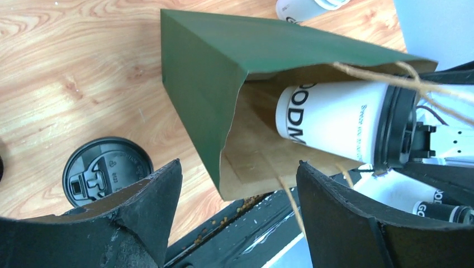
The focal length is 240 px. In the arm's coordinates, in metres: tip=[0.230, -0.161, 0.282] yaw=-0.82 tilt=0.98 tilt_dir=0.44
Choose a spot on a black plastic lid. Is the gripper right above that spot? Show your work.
Black plastic lid: pixel (110, 163)
Spot straight below the gripper: (170, 149)
Error right in the picture ≈ -0.080 m
Error up in the picture ≈ -0.011 m
Picture right, in the arm's axes = (cos(yaw), sin(yaw)) = (cos(-0.82), sin(-0.82)) = (0.682, -0.731)
Picture up, in the arm's axes = (-sin(yaw), cos(yaw)) = (0.731, 0.682)
Move = error right * picture right + error up * picture up = -0.080 * (0.682, -0.731) + (-0.011) * (0.731, 0.682) = (-0.063, 0.051) m
New position = tip + move = (0.230, -0.161) + (-0.063, 0.051) = (0.167, -0.110) m
Length of the move = sqrt((-0.063)^2 + 0.051^2) = 0.081 m
Lined up (within 0.02 m)? 0.081 >= 0.02, so no
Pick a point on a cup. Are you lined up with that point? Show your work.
Cup: pixel (290, 11)
Spot straight below the gripper: (170, 149)
Error right in the picture ≈ 0.209 m
Error up in the picture ≈ 0.263 m
Picture right, in the arm's axes = (cos(yaw), sin(yaw)) = (cos(-0.82), sin(-0.82)) = (0.682, -0.731)
Picture up, in the arm's axes = (-sin(yaw), cos(yaw)) = (0.731, 0.682)
Move = error right * picture right + error up * picture up = 0.209 * (0.682, -0.731) + 0.263 * (0.731, 0.682) = (0.335, 0.027) m
New position = tip + move = (0.230, -0.161) + (0.335, 0.027) = (0.565, -0.134) m
Length of the move = sqrt(0.335^2 + 0.027^2) = 0.336 m
Lined up (within 0.02 m)? 0.336 >= 0.02, so no
